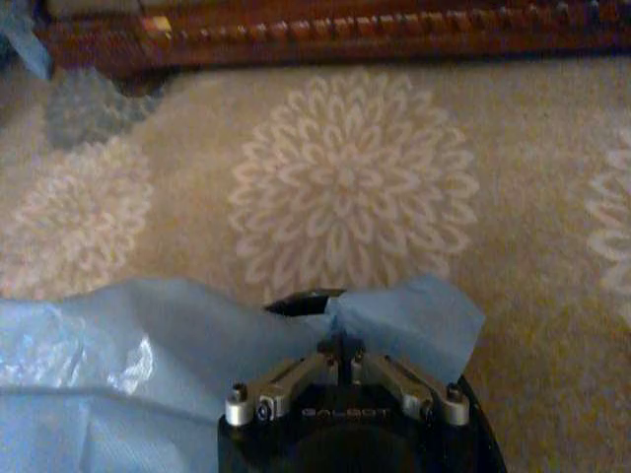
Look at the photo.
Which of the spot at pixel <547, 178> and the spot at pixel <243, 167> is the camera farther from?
the spot at pixel <243, 167>

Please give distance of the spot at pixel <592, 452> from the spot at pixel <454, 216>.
27.6 centimetres

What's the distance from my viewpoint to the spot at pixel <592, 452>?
36.8 centimetres

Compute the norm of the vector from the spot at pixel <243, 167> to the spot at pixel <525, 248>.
50.0 centimetres

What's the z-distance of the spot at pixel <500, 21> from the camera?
50.6 centimetres

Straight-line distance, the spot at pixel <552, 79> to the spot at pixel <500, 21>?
15.3 centimetres

